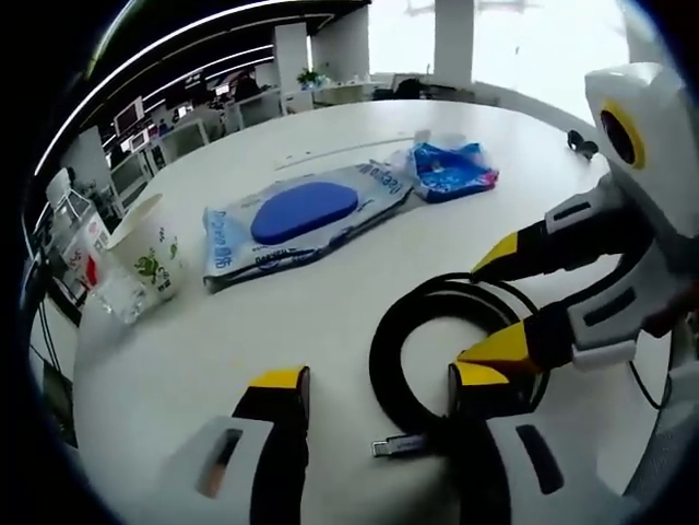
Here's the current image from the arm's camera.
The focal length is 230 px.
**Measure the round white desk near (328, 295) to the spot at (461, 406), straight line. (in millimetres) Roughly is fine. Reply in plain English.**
About 116 mm, straight-line.

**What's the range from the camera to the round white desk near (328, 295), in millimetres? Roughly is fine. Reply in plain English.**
The camera is 161 mm from the round white desk near (328, 295).

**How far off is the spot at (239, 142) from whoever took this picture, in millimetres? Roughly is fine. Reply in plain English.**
I'd say 508 mm.

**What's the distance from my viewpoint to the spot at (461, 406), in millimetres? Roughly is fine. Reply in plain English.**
Around 70 mm.

